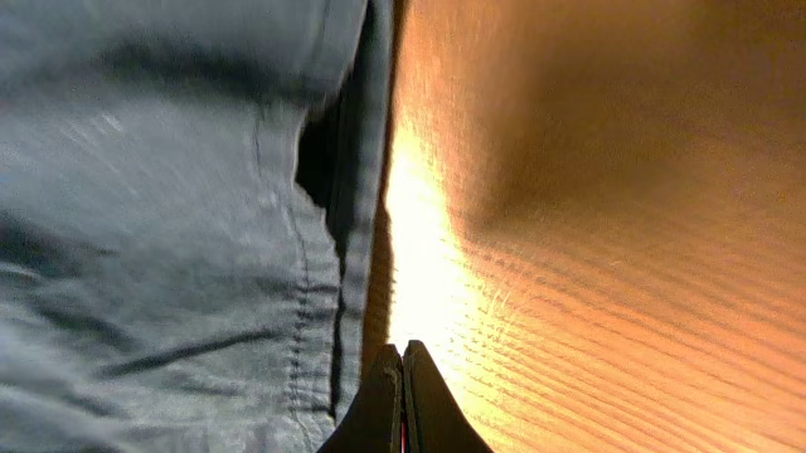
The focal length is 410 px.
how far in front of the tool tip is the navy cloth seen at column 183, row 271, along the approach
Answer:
I'd say 54 millimeters.
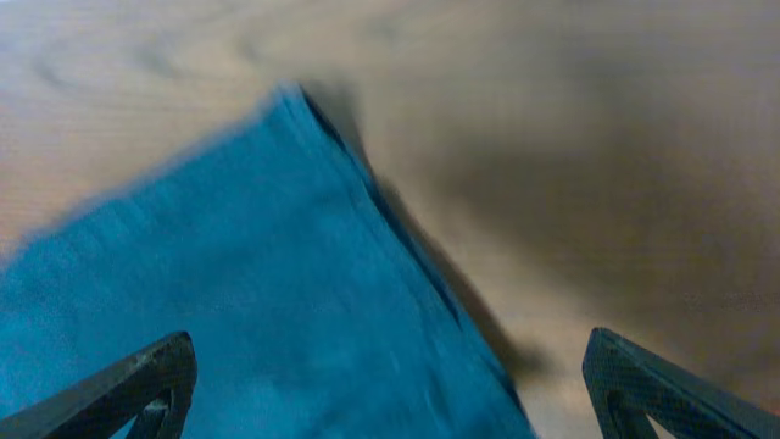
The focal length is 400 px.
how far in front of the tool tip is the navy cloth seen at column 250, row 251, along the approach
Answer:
I'd say 155 millimeters.
